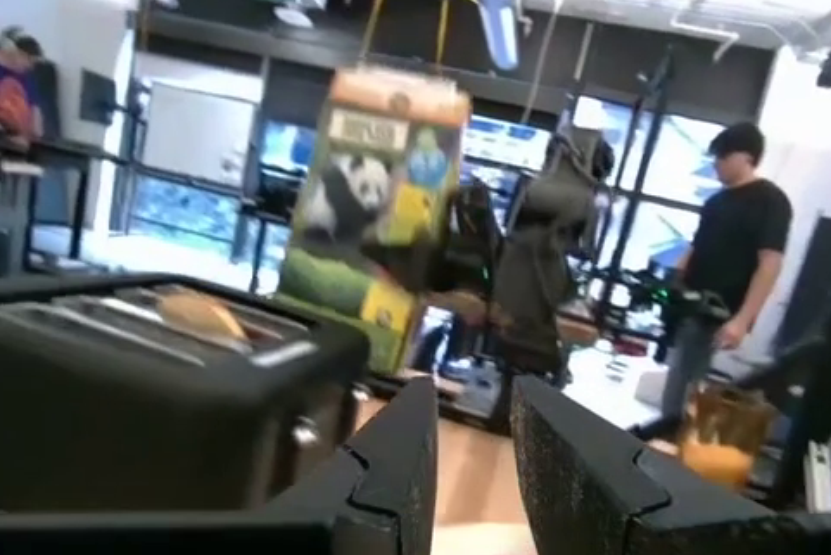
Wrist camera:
- In the approach direction, what's the distance between the fingertips and the toaster at x=107, y=395? Use a full sentence.
- Along the gripper's pointing direction, the toaster at x=107, y=395 lies ahead of the fingertips by 0.160 meters.
- Give the horizontal offset in the image from the fingertips to the toaster at x=107, y=395. Use a full sentence.
- The lateral shift required before the jaws line up with the toaster at x=107, y=395 is 0.176 meters left.
